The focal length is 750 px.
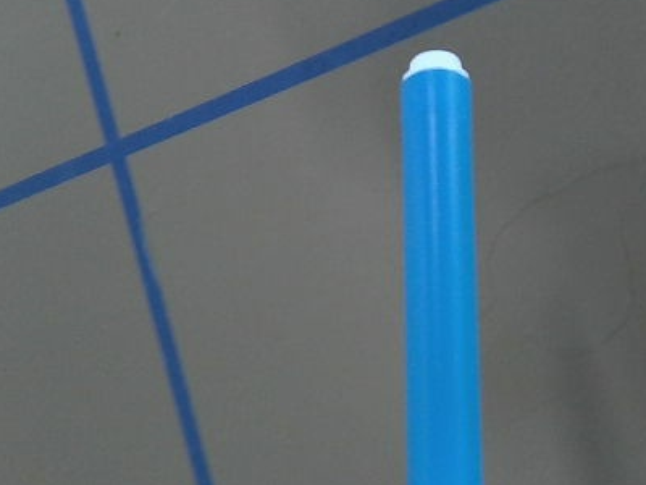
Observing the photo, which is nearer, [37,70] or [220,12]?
[220,12]

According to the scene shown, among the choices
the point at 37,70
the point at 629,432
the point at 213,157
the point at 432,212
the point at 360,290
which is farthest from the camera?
the point at 37,70

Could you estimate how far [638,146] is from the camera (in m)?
0.30

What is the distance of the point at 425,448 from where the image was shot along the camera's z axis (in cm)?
14.3

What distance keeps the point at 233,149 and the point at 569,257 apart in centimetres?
17.2

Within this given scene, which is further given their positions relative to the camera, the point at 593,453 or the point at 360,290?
the point at 360,290

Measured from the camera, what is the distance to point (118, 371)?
1.373 ft

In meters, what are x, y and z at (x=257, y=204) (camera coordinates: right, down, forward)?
(-0.033, -0.019, 0.377)

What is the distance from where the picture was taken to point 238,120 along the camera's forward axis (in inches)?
14.81

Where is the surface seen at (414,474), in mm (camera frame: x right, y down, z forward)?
(18, 44, 145)

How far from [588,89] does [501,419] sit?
153 mm

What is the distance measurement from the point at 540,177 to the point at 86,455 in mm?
290

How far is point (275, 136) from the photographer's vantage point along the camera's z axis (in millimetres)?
369

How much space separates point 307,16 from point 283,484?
23.2 cm

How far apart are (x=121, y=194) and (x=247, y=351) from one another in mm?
108

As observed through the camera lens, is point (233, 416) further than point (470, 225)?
Yes

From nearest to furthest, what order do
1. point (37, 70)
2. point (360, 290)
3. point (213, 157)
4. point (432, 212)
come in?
point (432, 212) → point (360, 290) → point (213, 157) → point (37, 70)

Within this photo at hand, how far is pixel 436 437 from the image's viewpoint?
0.14 metres

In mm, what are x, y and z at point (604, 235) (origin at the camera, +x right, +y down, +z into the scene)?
(122, -3, 314)

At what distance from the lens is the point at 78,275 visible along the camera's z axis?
1.388 feet

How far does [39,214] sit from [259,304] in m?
0.14

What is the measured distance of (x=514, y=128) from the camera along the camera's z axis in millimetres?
324

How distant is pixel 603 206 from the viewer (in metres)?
0.31
